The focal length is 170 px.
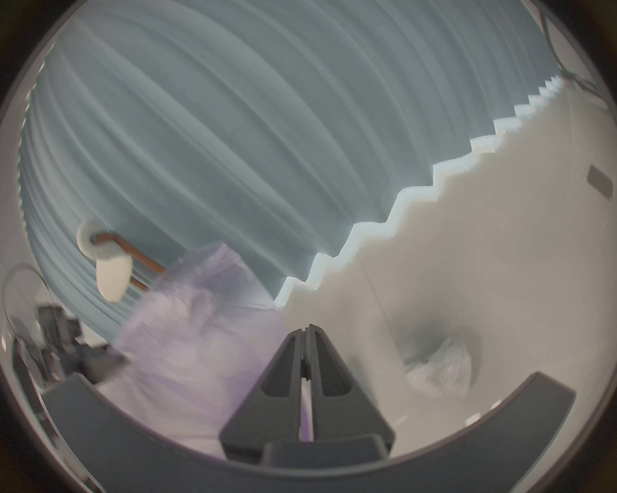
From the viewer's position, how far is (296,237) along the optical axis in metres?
0.605

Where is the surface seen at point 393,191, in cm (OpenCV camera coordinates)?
(27.7, -18.1, 48.8)

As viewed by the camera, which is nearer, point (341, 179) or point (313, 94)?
point (313, 94)

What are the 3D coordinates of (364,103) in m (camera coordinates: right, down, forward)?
(0.156, -0.391, 0.352)

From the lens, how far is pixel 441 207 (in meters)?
0.406

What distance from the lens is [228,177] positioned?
0.450 m

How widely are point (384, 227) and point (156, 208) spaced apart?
785mm

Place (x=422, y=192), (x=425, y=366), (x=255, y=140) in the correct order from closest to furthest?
(x=425, y=366) → (x=255, y=140) → (x=422, y=192)

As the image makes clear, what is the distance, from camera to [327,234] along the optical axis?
1.807 ft

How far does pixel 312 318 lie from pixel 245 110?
66.0 centimetres

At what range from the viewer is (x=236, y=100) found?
32.2 cm

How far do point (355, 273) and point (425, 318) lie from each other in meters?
0.260

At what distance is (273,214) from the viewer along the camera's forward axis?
54.4 centimetres

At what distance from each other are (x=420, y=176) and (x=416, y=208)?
0.370 feet

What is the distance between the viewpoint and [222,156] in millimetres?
385

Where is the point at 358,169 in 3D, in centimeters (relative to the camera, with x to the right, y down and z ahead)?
(14.1, -21.4, 42.5)

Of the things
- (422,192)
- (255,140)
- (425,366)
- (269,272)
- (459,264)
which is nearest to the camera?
(425,366)

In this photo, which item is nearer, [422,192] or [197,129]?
[197,129]

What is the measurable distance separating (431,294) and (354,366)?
244 mm

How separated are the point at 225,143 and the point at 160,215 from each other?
352 mm

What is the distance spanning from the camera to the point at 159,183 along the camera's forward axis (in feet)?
1.385

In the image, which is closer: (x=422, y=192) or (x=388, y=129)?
(x=388, y=129)

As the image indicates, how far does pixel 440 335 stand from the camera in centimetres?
25.0
